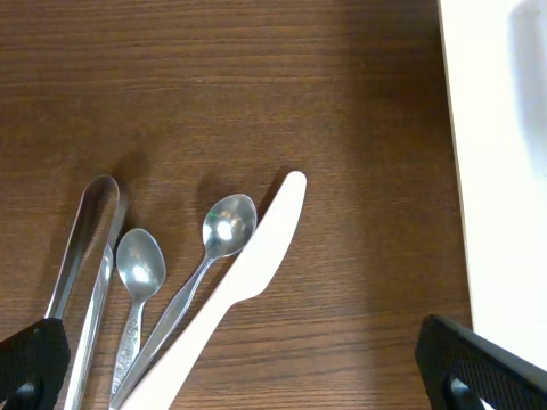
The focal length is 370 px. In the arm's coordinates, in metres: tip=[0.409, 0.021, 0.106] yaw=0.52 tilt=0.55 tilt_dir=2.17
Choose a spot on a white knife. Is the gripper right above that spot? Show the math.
White knife: pixel (255, 256)
Going straight down, the gripper lands at: (251, 285)
Error right in the picture ≈ 0.002 m
Error up in the picture ≈ 0.015 m
Picture right, in the arm's axes = (cos(yaw), sin(yaw)) = (cos(0.52), sin(0.52)) = (0.868, 0.497)
Picture up, in the arm's axes = (-sin(yaw), cos(yaw)) = (-0.497, 0.868)
Move = error right · picture right + error up · picture up = 0.002 · (0.868, 0.497) + 0.015 · (-0.497, 0.868) = (-0.006, 0.014) m
Target = tip + move = (0.409, 0.021) + (-0.006, 0.014) = (0.403, 0.035) m
Length of the move = √((-0.006)² + 0.014²) = 0.015 m
Lined up (within 0.02 m)? 0.015 < 0.02, so yes
